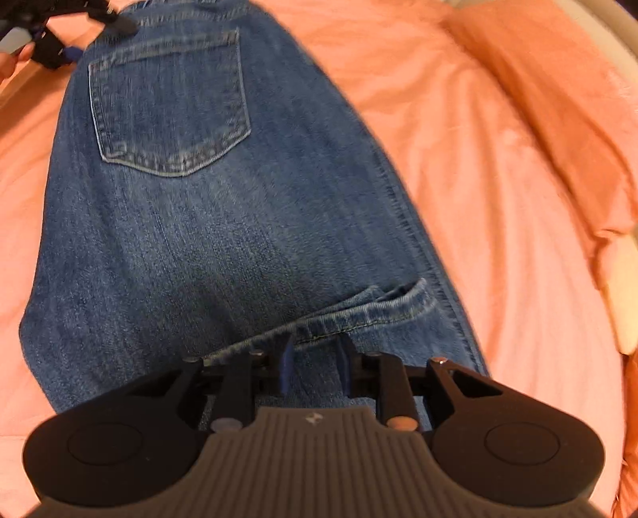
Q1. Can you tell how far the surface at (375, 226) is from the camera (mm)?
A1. 222 mm

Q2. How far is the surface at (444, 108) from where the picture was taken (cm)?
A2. 33.2 cm

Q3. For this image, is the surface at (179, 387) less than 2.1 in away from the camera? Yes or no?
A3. No

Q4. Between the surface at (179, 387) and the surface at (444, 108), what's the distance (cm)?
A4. 41.6 cm

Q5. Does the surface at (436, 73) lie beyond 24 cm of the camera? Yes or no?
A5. Yes

